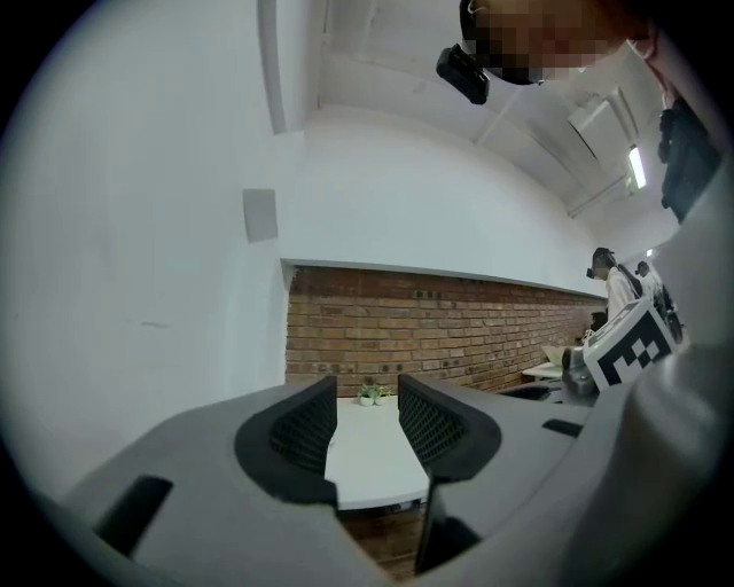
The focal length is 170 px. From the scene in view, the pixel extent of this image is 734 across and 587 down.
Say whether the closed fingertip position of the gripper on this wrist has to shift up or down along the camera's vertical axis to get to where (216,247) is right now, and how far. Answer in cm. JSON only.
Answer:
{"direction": "up", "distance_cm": 21.2}

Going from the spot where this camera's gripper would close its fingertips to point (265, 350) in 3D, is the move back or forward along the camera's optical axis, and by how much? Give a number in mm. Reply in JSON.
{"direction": "forward", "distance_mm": 496}

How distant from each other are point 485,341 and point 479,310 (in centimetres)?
21.3

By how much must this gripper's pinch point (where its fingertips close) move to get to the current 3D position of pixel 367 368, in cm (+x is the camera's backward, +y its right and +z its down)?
(-73.2, -0.5, 33.5)

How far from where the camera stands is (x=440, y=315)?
3.252ft

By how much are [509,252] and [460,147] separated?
1.259 m

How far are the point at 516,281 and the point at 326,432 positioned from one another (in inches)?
58.28

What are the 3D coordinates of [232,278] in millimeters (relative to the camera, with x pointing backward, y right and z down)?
(-592, -541, -60)

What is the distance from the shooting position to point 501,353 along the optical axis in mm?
1004

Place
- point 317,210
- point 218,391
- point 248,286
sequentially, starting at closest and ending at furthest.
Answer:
point 218,391
point 248,286
point 317,210

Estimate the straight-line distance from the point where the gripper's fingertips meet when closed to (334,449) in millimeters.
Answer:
485

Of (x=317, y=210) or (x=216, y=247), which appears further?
(x=317, y=210)

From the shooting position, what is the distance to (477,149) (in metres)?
1.441

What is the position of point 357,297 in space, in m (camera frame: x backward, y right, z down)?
(-0.931, -0.053, 0.025)

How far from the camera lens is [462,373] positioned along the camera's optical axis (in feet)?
3.018

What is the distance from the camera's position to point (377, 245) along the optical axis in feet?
2.813

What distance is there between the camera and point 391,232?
89.2 cm

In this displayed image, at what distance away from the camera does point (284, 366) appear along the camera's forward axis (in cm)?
77.1

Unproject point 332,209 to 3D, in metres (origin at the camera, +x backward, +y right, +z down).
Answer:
(-0.865, -0.187, -0.449)

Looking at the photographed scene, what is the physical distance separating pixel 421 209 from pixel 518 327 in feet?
3.846

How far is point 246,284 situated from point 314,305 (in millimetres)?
350

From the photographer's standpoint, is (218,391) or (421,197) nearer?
(218,391)

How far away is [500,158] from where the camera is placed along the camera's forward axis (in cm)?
153.2

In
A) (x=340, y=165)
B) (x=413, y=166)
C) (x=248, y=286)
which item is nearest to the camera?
(x=248, y=286)

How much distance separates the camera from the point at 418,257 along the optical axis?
0.883m

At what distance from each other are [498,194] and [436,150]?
0.689m

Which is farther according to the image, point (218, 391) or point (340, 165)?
point (340, 165)
